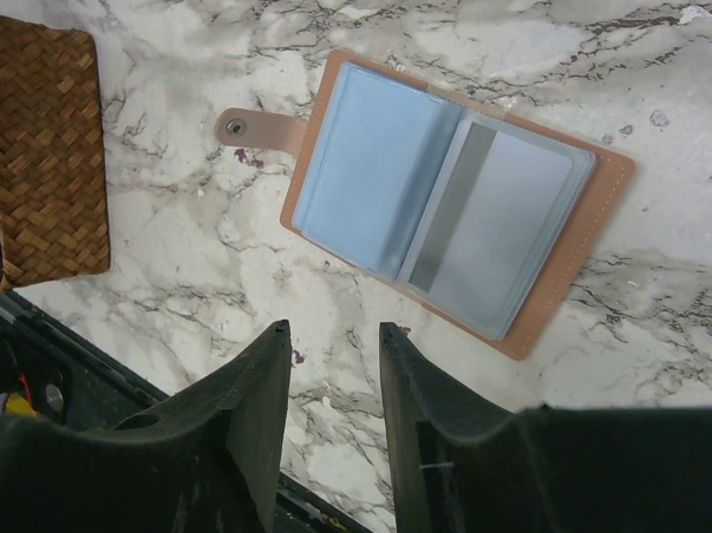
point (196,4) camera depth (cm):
29
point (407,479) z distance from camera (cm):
7
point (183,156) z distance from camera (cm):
32
